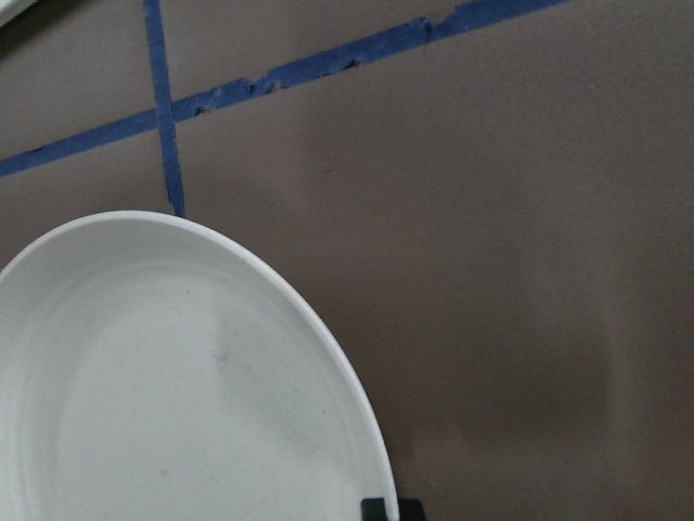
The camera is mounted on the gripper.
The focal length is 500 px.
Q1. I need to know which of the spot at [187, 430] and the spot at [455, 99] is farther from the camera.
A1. The spot at [187, 430].

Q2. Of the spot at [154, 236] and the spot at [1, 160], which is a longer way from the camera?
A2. The spot at [1, 160].

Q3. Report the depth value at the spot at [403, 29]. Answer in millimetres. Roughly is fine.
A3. ~187 mm.

